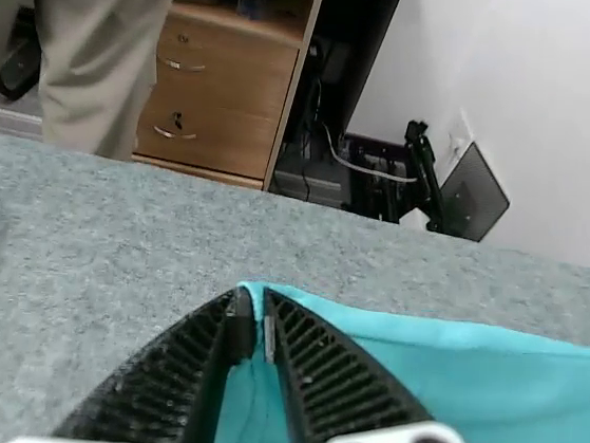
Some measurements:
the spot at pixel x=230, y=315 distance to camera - 118 millimeters
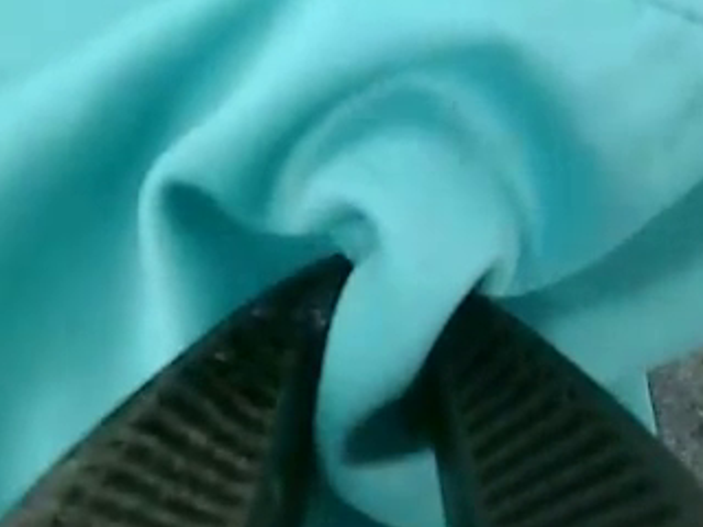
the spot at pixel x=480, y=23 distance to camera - 119 millimeters
